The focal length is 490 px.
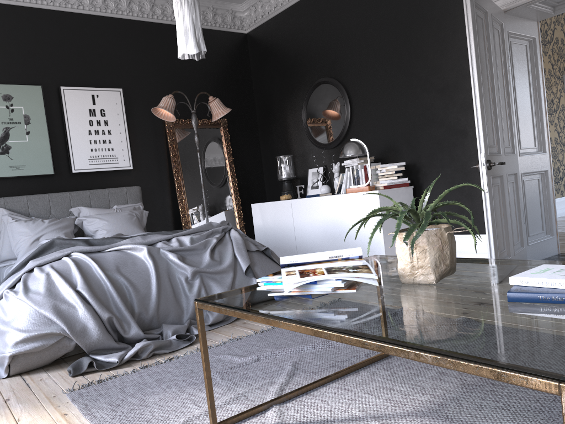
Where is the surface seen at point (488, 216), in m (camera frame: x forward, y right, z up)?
(3.72, 1.56, 0.04)

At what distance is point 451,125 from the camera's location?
5.00 meters

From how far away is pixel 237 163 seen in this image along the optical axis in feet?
24.5

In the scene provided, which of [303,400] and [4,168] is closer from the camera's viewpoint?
[303,400]

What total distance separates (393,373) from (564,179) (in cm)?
803

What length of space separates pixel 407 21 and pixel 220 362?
13.7 feet

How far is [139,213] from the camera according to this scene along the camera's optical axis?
596 cm

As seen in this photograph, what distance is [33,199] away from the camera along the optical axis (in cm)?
563

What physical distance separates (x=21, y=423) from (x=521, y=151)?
455 centimetres

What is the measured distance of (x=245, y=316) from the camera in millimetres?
1695

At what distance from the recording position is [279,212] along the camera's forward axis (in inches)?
254

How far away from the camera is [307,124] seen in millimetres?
6719

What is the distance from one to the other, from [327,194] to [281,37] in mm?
2630

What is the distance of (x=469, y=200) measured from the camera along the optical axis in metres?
4.95

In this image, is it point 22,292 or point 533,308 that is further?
point 22,292

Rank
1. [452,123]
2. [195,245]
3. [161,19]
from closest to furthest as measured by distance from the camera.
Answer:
[195,245] < [452,123] < [161,19]

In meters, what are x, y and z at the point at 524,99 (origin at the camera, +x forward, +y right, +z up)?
(4.76, 2.36, 1.19)

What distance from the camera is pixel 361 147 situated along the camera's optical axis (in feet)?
17.3

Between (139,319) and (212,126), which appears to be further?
(212,126)

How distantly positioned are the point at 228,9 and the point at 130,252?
4.90 m

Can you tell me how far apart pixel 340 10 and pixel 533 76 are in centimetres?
242

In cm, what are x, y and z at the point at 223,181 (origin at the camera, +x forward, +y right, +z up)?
(718, -87, 59)

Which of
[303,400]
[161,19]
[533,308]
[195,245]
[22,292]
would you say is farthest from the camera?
[161,19]
